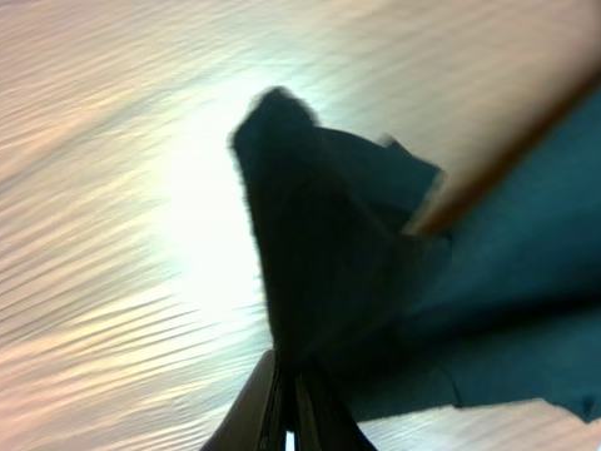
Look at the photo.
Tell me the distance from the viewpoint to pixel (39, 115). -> About 10.0in
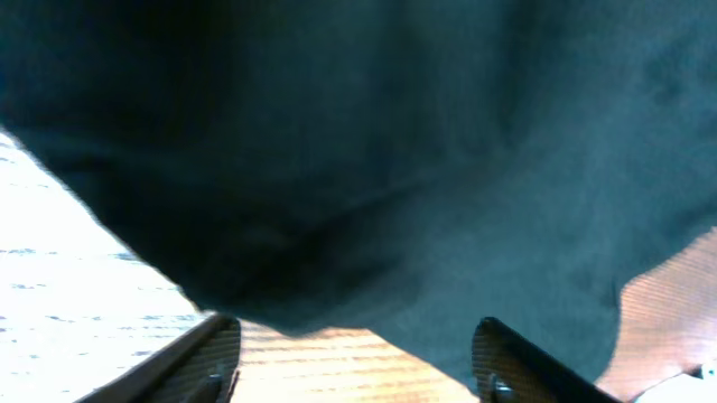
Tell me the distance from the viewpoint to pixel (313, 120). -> About 3.5in
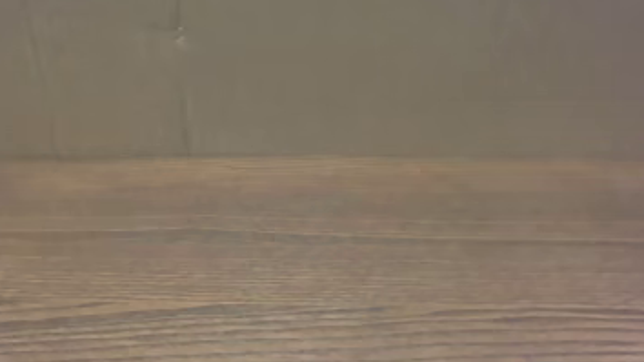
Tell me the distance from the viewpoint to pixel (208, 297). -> About 16.3in
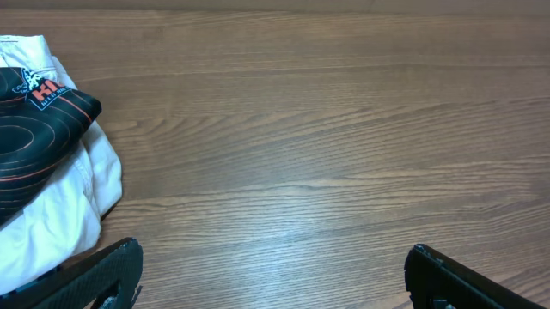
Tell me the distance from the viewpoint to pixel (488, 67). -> About 22.5in
